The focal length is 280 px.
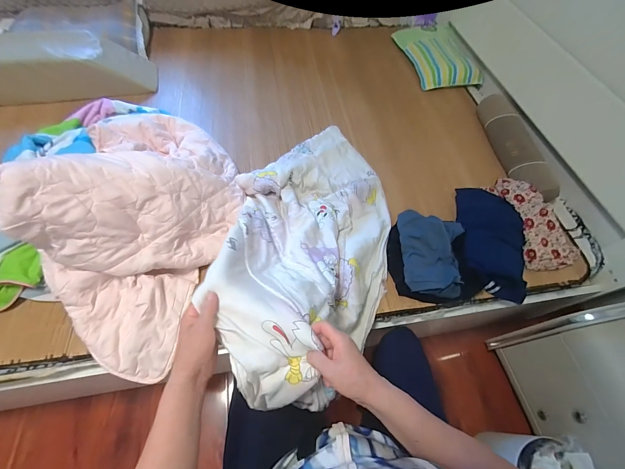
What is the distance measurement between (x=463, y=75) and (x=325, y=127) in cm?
73.2

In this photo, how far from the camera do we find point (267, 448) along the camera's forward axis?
0.486 m

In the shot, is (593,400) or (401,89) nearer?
(593,400)

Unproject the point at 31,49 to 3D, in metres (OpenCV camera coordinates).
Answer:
(-1.022, -0.673, 1.029)

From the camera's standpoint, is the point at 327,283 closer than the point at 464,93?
Yes

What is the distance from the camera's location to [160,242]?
69.3cm

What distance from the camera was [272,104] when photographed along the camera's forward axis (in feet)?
3.781

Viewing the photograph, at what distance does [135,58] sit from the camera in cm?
119.1

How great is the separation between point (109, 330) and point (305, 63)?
128.8 cm

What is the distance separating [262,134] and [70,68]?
0.721 metres

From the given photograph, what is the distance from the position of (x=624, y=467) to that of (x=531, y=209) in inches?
27.13

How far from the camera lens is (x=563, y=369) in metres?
0.803

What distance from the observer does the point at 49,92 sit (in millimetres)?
1066

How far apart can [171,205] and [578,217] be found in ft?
4.213

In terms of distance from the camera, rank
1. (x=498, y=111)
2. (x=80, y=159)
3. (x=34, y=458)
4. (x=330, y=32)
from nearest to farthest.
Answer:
(x=80, y=159) < (x=34, y=458) < (x=498, y=111) < (x=330, y=32)

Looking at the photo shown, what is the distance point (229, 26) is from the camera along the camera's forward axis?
1.428 metres

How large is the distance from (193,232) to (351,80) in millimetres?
985

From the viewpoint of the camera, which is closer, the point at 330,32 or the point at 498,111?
the point at 498,111

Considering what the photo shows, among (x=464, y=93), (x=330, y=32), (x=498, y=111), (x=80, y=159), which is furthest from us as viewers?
(x=330, y=32)

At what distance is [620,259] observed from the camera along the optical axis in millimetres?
861

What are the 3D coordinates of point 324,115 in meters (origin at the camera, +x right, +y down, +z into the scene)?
(0.049, -0.482, 1.149)

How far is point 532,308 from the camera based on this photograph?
3.605 ft

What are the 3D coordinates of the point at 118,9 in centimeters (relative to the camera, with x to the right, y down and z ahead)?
(-86.9, -100.5, 126.3)
